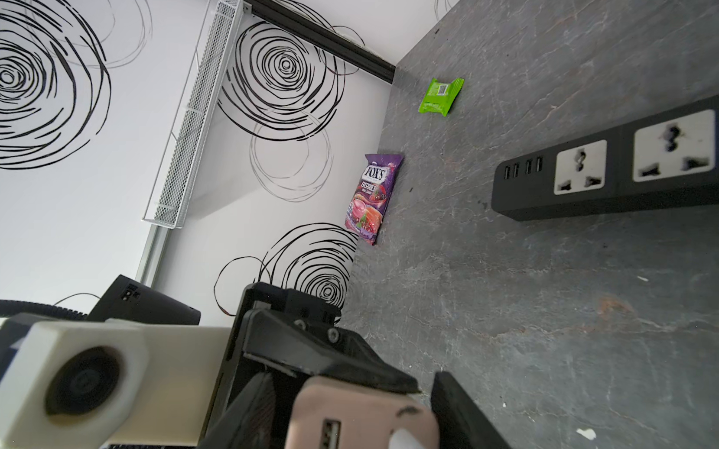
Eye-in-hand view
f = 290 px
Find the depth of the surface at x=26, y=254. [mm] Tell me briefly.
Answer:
From the lens, the surface at x=26, y=254 is about 495 millimetres away.
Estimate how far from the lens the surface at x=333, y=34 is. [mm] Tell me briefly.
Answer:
The distance from the camera to the surface at x=333, y=34 is 681 millimetres.
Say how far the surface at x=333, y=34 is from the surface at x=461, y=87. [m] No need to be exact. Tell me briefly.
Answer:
Measured point to point, the surface at x=333, y=34 and the surface at x=461, y=87 are 0.40 metres apart.
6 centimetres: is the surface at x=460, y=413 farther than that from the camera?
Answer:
Yep.
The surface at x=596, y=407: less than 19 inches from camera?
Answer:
Yep.
